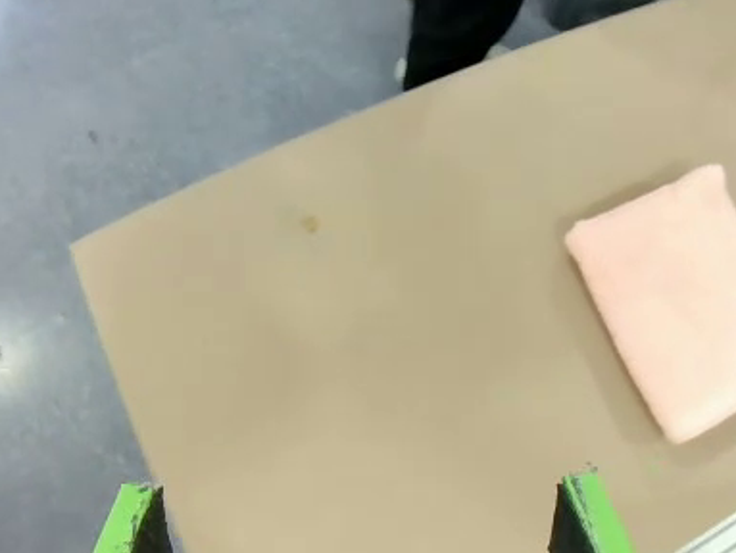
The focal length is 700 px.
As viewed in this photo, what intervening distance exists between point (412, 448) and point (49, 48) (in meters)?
1.733

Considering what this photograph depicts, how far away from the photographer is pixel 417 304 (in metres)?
0.733

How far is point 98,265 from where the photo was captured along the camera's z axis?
0.746 meters

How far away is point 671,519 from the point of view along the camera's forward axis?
0.672m

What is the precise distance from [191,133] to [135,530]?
174.2cm

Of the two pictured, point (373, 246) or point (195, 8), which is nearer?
point (373, 246)

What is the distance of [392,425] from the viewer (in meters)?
0.700

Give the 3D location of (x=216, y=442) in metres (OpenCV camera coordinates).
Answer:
(-0.157, 0.171, 0.695)

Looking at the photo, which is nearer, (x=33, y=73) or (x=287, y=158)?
(x=287, y=158)

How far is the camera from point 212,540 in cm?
66.8

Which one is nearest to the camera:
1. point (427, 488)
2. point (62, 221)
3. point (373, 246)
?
point (427, 488)

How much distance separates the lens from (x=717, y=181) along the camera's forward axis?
0.688 metres

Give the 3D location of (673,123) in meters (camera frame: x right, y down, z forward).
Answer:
(0.376, -0.191, 0.792)

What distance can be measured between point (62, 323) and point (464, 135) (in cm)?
123.7

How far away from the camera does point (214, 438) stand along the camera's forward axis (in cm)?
69.6

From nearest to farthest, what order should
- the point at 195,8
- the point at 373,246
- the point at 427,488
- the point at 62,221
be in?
the point at 427,488, the point at 373,246, the point at 62,221, the point at 195,8

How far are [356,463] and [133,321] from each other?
0.284m

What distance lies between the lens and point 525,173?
772 millimetres

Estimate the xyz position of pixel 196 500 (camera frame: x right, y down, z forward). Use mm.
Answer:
(-176, 230, 679)

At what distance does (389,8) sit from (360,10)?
0.265 feet

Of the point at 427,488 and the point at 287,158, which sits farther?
the point at 287,158

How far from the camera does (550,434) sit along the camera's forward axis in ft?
2.286

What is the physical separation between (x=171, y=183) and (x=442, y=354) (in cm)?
119.5
